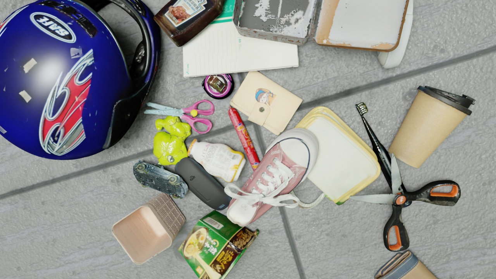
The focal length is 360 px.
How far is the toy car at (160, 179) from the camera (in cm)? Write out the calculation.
Edges: (133, 169), (188, 189)
True size across the line of sight ≈ 11.6 cm
Size in the image = √((188 − 133)² + (189 − 169)²) = 59 px
Depth = focal length × true size ÷ size in the image = 360 × 11.6 ÷ 59 = 70.8 cm
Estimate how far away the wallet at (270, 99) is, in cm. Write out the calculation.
Edges: (239, 86), (291, 119)
True size across the line of sight ≈ 11.5 cm
Size in the image = √((291 − 239)² + (119 − 86)²) = 62 px
Depth = focal length × true size ÷ size in the image = 360 × 11.5 ÷ 62 = 66.8 cm
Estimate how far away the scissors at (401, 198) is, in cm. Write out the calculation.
Edges: (386, 248), (456, 182)
True size across the line of sight ≈ 17.2 cm
Size in the image = √((456 − 386)² + (248 − 182)²) = 96 px
Depth = focal length × true size ÷ size in the image = 360 × 17.2 ÷ 96 = 64.5 cm
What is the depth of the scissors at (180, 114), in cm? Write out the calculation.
Edges: (147, 102), (212, 126)
True size across the line of sight ≈ 13.2 cm
Size in the image = √((212 − 147)² + (126 − 102)²) = 69 px
Depth = focal length × true size ÷ size in the image = 360 × 13.2 ÷ 69 = 68.9 cm
